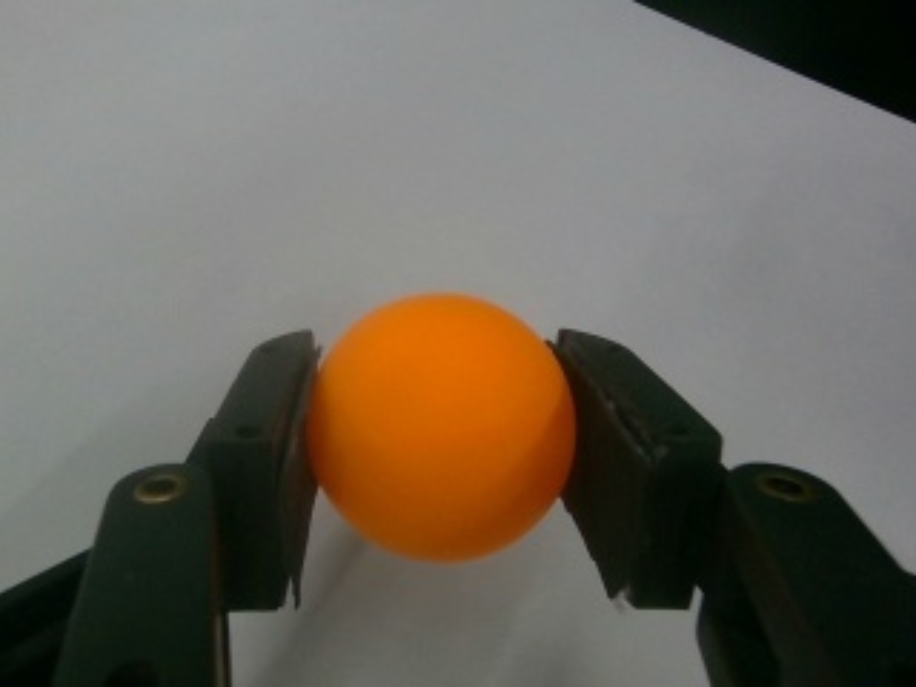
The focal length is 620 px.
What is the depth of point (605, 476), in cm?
7.6
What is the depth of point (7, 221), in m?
0.17
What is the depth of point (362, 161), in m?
0.20
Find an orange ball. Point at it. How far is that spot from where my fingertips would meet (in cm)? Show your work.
Where the fingertips would meet: at (428, 384), depth ≈ 11.4 cm
Orange ball: at (439, 410), depth ≈ 6.8 cm
Ahead = object depth − fingertip depth = 6.8 − 11.4 = -4.6 cm
Right of the fingertips ≈ -0.3 cm
Down from the fingertips ≈ 0.0 cm
Straight-line distance = √(ahead² + right² + down²) = √((-4.6)² + (-0.3)² + 0.0²) = 4.6 cm
